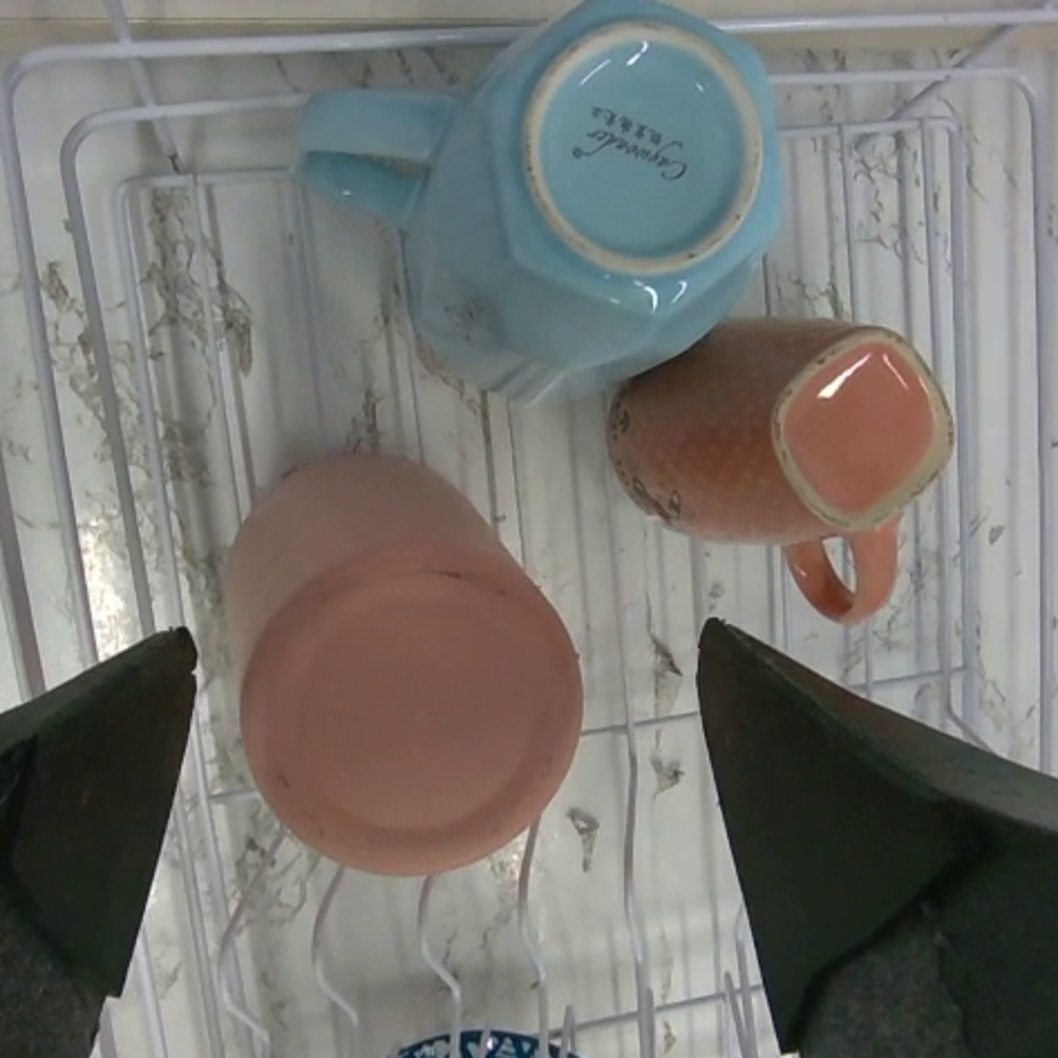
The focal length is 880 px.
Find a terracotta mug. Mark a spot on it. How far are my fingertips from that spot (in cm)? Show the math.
Where the fingertips would meet: pixel (443, 650), depth ≈ 14.9 cm
Terracotta mug: pixel (790, 435), depth ≈ 19.8 cm
Forward = object depth - fingertip depth = 19.8 - 14.9 = 4.9 cm
Right of the fingertips ≈ 7.8 cm
Down from the fingertips ≈ -4.2 cm
Distance = √(forward² + right² + down²) = √(4.9² + 7.8² + (-4.2)²) = 10.1 cm
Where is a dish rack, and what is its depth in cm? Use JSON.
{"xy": [220, 334], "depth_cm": 27.9}
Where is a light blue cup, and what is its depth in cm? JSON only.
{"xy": [582, 206], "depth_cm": 16.6}
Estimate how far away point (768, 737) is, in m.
0.115
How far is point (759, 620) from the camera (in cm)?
32.6
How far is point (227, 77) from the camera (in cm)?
26.9
